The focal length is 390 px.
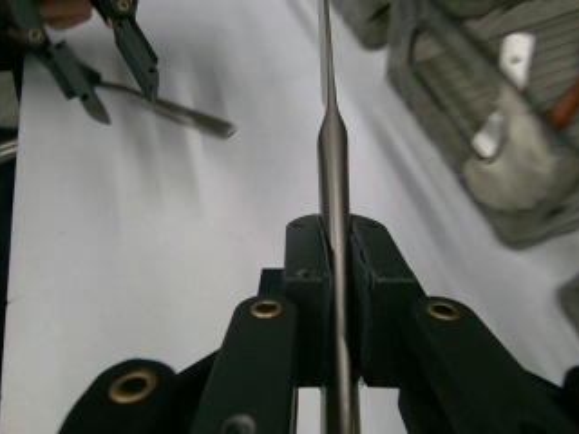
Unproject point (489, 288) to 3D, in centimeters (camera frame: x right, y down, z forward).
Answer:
(9.7, 3.5, 18.9)

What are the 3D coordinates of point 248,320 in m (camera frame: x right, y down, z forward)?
(-0.007, 0.018, 0.067)

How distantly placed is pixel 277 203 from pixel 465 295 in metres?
0.111

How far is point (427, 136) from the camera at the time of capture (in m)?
0.239

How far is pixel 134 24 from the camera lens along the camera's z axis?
220 mm

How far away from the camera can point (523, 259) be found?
19.3cm

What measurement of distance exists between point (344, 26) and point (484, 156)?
177 millimetres

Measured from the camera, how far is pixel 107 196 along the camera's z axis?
25.3 centimetres

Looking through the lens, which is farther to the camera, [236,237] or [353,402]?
[236,237]

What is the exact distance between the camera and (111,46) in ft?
1.102

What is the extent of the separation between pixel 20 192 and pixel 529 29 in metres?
0.372

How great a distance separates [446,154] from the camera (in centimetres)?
22.3

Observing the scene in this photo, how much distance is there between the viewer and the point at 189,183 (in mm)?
248

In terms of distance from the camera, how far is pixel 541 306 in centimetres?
18.1

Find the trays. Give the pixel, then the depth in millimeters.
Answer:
[543, 136], 144 millimeters

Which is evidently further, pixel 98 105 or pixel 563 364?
pixel 98 105

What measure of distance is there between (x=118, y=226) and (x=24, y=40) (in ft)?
0.354
